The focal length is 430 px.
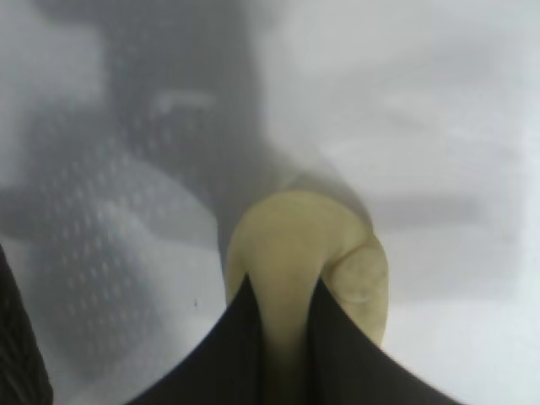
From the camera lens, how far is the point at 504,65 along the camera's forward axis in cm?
13.6

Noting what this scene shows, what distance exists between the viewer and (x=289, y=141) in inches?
6.00

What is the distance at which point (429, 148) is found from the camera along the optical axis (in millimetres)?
147

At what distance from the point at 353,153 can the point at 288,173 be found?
0.024 metres

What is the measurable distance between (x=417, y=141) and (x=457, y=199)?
0.024 metres

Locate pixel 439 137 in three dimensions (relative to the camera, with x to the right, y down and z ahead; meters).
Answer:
(0.055, -0.019, 0.145)

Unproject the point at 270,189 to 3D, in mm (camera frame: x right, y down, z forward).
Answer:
(-1, -1, 155)

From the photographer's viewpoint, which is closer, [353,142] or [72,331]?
[353,142]

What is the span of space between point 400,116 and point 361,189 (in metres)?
0.028

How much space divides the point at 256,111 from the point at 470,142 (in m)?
0.072

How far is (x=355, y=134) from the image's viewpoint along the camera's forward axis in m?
0.149

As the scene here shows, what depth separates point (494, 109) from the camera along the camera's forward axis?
140 mm

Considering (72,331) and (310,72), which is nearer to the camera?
(310,72)

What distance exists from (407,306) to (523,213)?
68 millimetres

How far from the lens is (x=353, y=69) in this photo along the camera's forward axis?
0.145m

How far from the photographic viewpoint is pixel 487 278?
152 mm

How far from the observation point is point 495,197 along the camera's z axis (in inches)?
5.75

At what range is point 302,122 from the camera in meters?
0.151

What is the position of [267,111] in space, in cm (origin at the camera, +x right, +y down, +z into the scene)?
(-0.2, -2.9, 15.2)

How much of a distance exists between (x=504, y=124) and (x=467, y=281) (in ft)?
0.181

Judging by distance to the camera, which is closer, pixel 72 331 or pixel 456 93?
pixel 456 93
